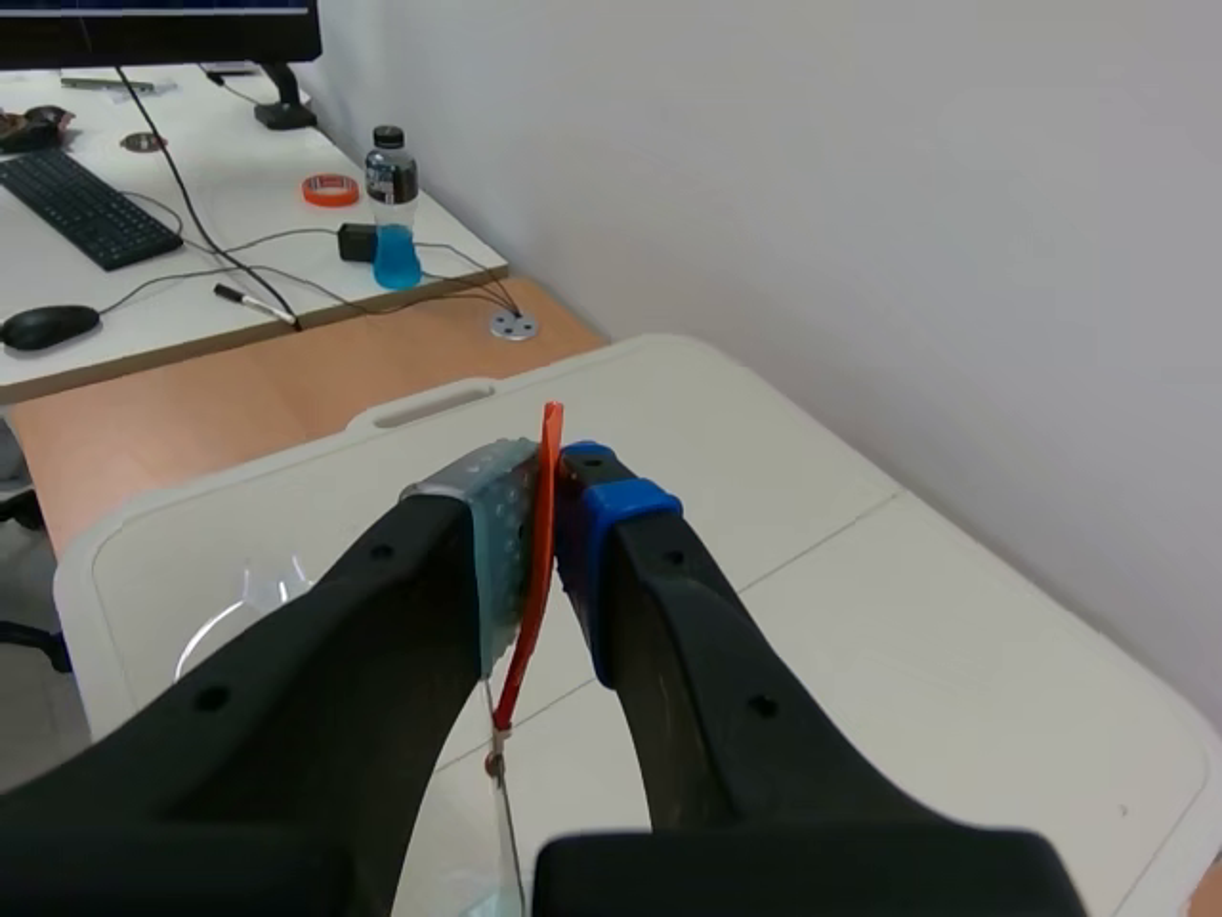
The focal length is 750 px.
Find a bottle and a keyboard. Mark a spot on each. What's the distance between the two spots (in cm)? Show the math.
Bottle: at (392, 180), depth ≈ 98.3 cm
Keyboard: at (83, 209), depth ≈ 110.7 cm
Difference in the image plane ≈ 50.6 cm
Depth difference = 110.7 − 98.3 = 12.4 cm
Distance = √(difference in the image plane² + depth difference²) = √(50.6² + 12.4²) = 52.1 cm
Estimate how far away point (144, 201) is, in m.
1.168
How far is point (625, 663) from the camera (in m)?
0.096
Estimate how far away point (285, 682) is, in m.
0.066
